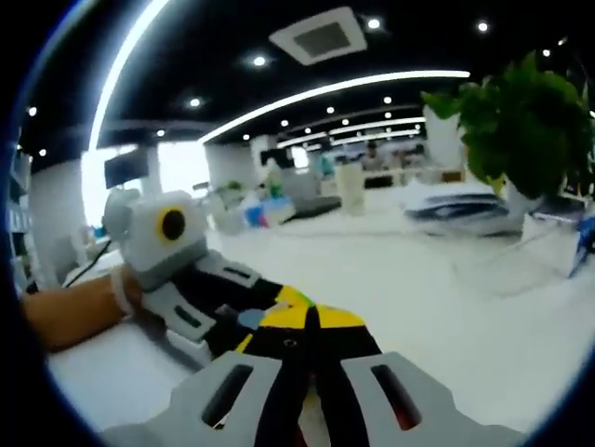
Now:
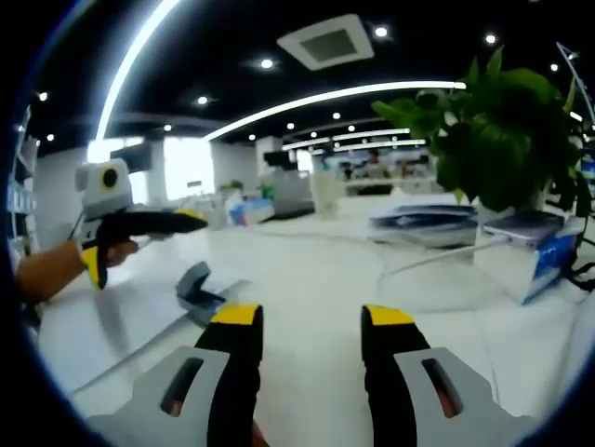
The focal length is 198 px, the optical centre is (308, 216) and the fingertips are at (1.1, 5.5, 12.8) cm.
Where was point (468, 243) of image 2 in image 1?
[508, 229]
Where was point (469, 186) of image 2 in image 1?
[515, 176]
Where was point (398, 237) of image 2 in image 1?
[442, 228]
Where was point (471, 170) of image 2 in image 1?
[519, 163]
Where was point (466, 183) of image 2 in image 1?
[512, 174]
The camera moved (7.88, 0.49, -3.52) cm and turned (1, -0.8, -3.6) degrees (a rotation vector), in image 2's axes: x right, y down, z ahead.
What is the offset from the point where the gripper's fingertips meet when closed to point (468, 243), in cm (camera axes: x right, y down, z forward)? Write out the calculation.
In image 1: (508, 229)
Lens distortion: too large to triangulate
Depth by eye ≈ 22.0 cm
Right of the camera ≈ 23.6 cm
Down from the camera ≈ 4.0 cm
Offset = (right, down, depth) - fingertips = (23.6, 4.0, 22.0) - (1.1, 5.5, 12.8) = (22.5, -1.5, 9.2) cm
Would closing now pinch that exact spot? no
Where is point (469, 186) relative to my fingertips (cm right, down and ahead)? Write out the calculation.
In image 1: (515, 176)
Lens distortion: too large to triangulate
Depth by eye ≈ 16.9 cm
Right of the camera ≈ 18.6 cm
Down from the camera ≈ -3.4 cm
Offset = (right, down, depth) - fingertips = (18.6, -3.4, 16.9) - (1.1, 5.5, 12.8) = (17.5, -8.9, 4.1) cm
Would closing now pinch that exact spot? no
